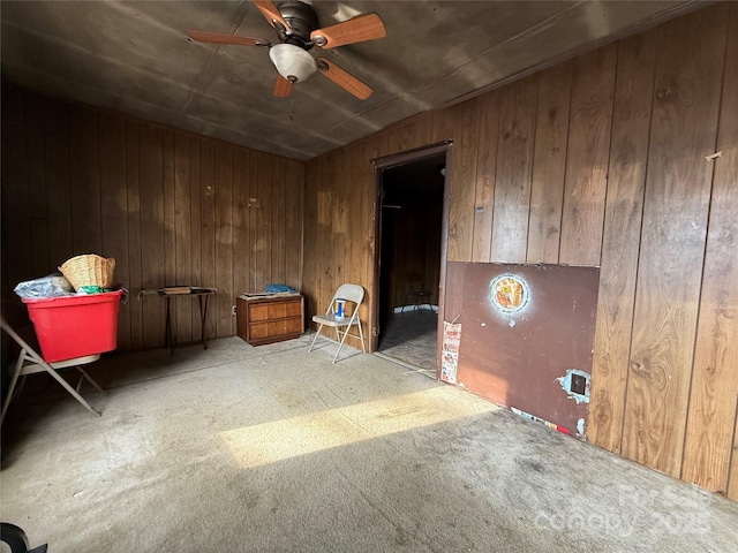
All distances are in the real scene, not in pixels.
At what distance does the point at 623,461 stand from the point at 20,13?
13.5 ft

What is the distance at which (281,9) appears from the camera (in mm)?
1526

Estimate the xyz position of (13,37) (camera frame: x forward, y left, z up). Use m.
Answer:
(1.83, 2.18, 1.47)

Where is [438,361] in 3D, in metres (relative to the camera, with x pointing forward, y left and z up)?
(2.59, -0.61, -0.74)

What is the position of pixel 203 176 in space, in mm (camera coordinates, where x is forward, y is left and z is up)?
(3432, 1902, 1146)

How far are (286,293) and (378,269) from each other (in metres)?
1.27

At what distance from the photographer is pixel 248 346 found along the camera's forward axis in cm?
339

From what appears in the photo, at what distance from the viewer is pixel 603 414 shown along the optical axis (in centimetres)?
172

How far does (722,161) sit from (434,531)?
206 centimetres

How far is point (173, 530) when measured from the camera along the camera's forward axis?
1.15 metres

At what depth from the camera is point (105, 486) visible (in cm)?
135

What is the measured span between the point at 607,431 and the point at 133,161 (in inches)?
175

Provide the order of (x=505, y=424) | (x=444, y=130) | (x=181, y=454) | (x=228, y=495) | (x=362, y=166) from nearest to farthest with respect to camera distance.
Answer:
(x=228, y=495) < (x=181, y=454) < (x=505, y=424) < (x=444, y=130) < (x=362, y=166)

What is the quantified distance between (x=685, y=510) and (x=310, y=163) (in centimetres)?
441

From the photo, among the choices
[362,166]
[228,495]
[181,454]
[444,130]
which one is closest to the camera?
[228,495]

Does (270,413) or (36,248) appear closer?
(270,413)

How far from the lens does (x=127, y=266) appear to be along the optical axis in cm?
304

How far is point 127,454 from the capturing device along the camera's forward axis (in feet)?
5.14

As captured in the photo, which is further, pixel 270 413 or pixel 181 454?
pixel 270 413

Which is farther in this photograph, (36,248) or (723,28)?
(36,248)

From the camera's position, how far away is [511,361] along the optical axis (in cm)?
211

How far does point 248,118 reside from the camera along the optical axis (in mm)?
2896

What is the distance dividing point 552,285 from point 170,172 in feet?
12.4
